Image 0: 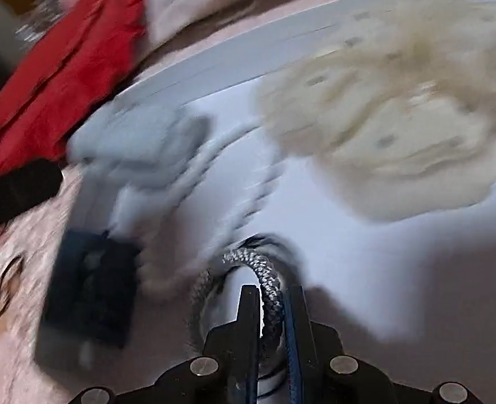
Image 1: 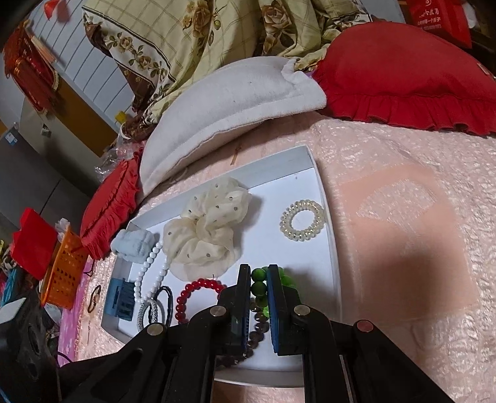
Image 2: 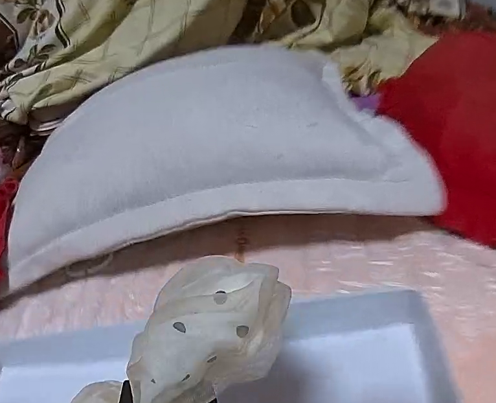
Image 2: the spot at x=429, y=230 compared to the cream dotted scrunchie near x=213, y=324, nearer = The cream dotted scrunchie near x=213, y=324.
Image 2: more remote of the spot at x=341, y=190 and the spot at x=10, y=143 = The spot at x=10, y=143.
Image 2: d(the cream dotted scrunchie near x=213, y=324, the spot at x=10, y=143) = 79.0cm.
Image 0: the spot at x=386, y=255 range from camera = 12.5cm.
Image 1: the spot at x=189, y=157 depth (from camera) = 32.2cm.
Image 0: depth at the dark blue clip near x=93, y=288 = 17.4cm.
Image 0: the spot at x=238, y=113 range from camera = 21.1cm.
